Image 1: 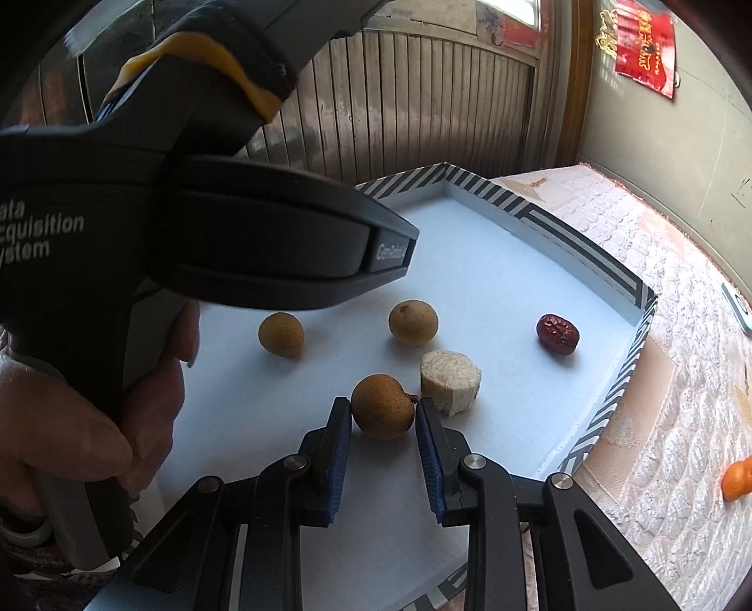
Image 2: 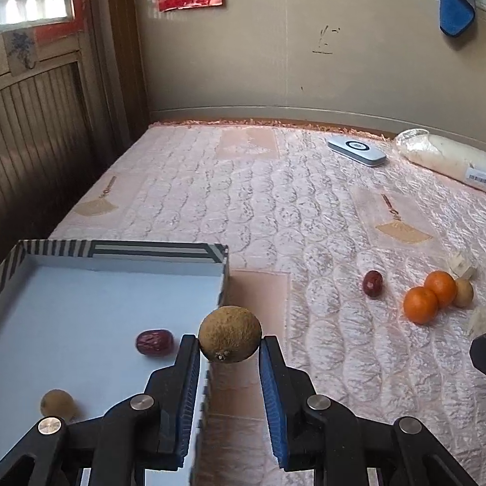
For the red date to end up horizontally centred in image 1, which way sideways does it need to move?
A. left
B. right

A

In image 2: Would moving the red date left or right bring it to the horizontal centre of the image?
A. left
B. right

B

